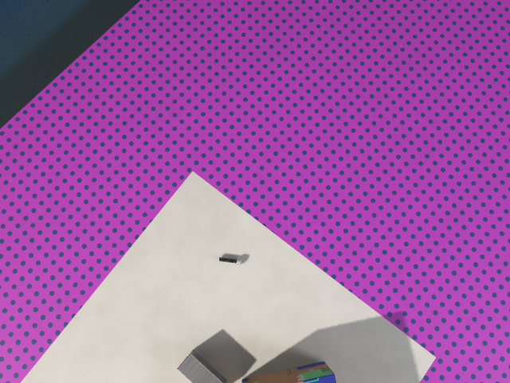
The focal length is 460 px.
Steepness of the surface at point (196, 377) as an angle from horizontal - 0°
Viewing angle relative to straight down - 10°
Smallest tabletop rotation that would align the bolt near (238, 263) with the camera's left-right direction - 7°
